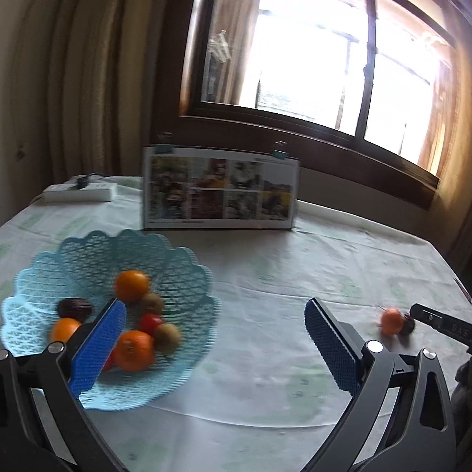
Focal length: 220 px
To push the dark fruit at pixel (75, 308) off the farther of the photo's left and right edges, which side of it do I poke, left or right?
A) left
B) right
A
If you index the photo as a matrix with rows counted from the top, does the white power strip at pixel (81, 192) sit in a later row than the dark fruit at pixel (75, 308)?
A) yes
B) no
B
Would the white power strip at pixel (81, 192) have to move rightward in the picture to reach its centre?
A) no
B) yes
B
